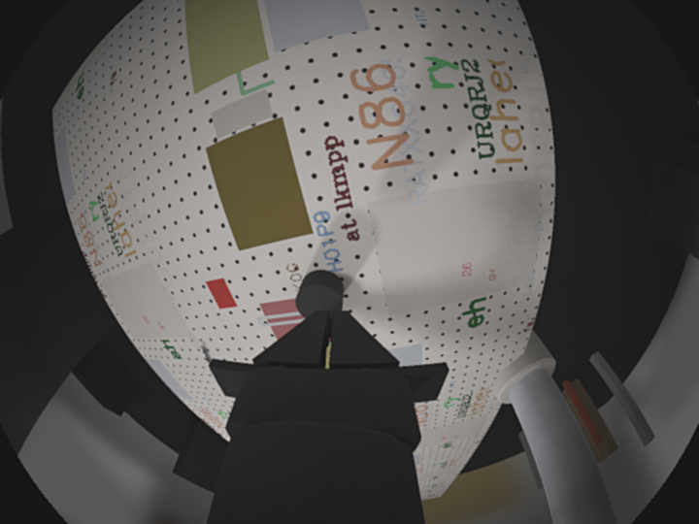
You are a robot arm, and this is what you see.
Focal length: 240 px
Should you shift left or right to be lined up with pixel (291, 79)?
The answer is left.

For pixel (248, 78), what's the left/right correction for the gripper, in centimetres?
About 5.3cm to the left.

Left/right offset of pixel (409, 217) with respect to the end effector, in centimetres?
From here, 5.0cm to the right.

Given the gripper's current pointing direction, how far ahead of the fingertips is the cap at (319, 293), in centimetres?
Estimated 1.2cm.

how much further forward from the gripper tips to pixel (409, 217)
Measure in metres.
0.029m forward.

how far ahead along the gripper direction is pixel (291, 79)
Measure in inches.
Around 1.1in forward.

